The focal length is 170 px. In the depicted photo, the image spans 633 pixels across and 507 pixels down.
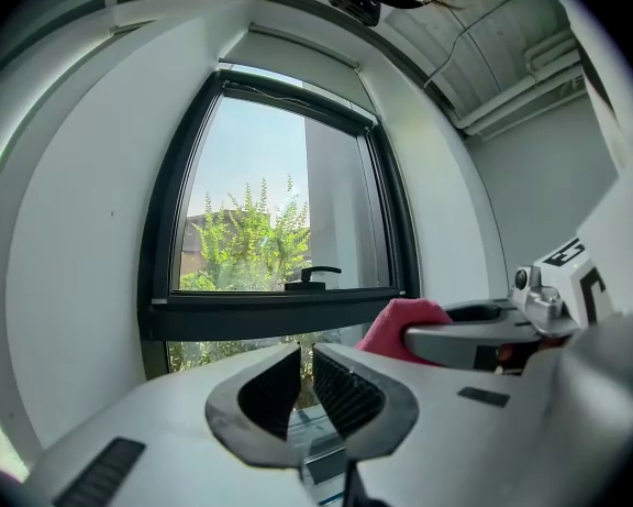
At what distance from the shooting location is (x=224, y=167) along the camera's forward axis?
43.2cm

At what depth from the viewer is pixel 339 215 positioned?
0.638 metres

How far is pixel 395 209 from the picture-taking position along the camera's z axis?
0.606 metres

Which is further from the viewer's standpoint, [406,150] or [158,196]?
[406,150]

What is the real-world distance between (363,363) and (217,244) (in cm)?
44.1

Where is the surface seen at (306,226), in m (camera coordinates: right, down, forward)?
(-0.035, -0.093, 0.550)

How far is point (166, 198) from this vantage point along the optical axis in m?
0.266

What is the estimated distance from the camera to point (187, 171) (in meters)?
0.310

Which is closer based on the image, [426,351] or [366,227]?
[426,351]

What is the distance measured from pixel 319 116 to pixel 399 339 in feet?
2.735

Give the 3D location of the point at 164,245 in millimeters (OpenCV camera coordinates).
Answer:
(-301, -19, 252)

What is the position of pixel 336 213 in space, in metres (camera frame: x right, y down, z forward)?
(0.080, -0.154, 0.634)

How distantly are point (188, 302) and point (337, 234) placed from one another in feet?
1.689

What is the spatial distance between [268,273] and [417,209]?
1.864 feet

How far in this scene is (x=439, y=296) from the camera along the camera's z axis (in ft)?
1.530

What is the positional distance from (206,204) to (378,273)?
2.055 ft

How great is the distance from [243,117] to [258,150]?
175mm

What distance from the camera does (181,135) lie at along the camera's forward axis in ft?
0.936

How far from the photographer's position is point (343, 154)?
0.722 meters

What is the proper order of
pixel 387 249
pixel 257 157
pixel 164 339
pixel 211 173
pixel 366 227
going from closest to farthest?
pixel 164 339, pixel 211 173, pixel 257 157, pixel 387 249, pixel 366 227

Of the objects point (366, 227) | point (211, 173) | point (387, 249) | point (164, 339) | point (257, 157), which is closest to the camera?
point (164, 339)

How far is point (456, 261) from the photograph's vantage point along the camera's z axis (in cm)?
42.7

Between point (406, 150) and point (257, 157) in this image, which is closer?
point (257, 157)
